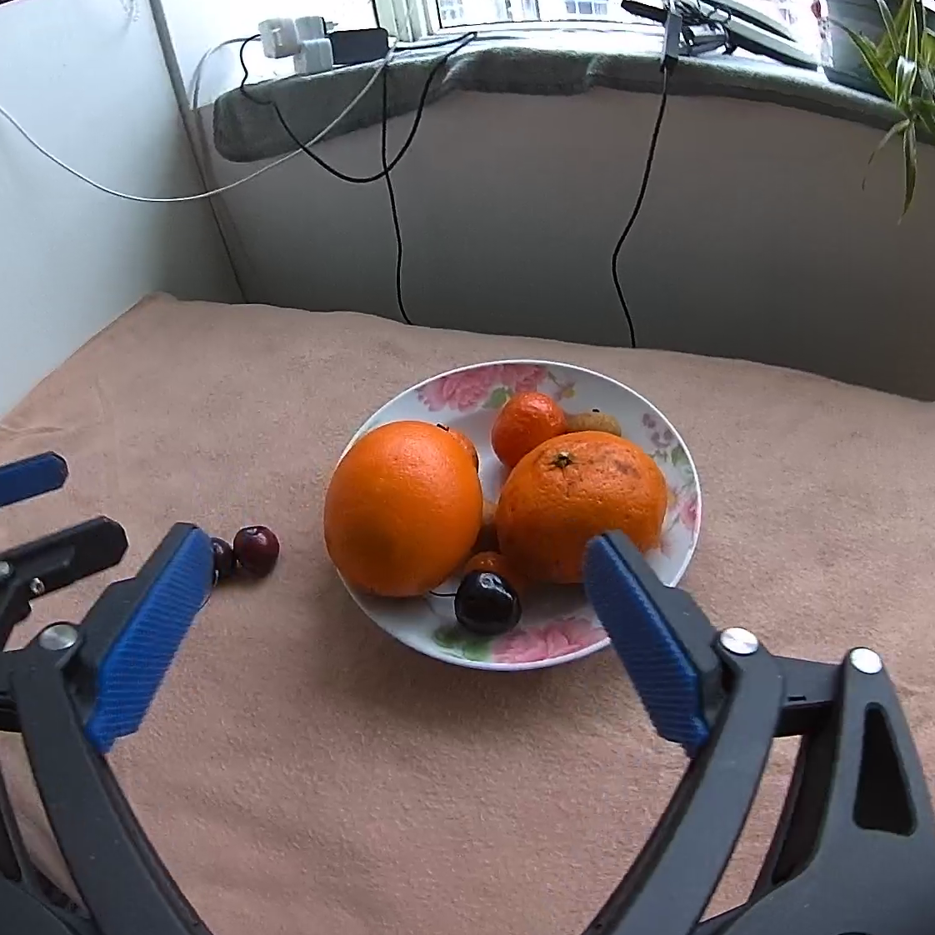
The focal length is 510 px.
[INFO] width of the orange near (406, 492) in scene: 2.4 inches
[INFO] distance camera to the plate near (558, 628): 7.2 inches
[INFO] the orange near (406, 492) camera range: 7.1 inches
